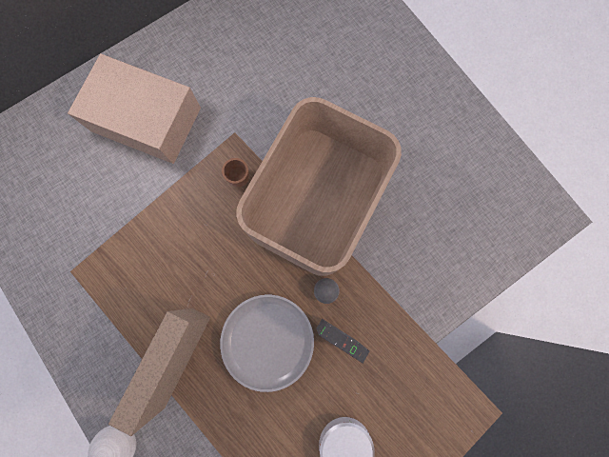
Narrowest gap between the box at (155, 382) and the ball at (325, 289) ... 7.1 inches
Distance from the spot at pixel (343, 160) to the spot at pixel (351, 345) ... 13.0 inches
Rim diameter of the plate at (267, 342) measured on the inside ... 5.8 inches
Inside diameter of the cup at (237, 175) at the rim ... 1.5 inches
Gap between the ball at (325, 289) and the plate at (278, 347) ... 1.2 inches
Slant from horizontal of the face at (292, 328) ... 0 deg
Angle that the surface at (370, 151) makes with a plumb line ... 1 deg
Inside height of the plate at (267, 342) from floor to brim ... 0.5 inches
